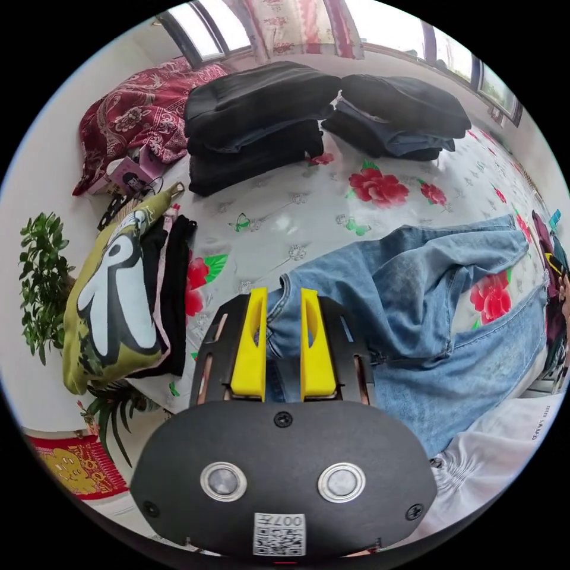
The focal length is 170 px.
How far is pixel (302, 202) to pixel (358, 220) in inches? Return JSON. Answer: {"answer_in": 5.3}
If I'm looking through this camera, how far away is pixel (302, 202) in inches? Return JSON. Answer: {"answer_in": 14.1}
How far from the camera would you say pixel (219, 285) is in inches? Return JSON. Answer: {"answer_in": 13.5}
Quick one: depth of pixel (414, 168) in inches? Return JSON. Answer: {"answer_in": 12.8}
